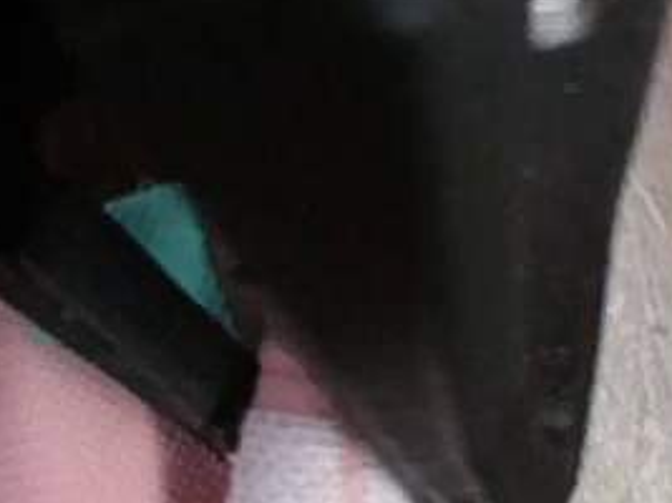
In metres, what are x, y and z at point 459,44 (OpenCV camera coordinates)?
(0.005, -0.009, 0.034)

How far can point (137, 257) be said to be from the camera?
0.088 m

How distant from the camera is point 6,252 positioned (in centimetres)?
7.8

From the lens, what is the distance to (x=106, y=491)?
4.04 inches

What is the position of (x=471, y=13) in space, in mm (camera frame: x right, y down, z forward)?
(6, -10, 34)

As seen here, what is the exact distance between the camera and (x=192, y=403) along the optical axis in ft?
0.300

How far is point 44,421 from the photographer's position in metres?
0.104

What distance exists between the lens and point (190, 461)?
0.105 m

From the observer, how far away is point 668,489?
0.115 metres

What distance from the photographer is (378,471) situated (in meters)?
0.077

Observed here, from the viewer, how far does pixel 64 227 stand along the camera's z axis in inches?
3.23
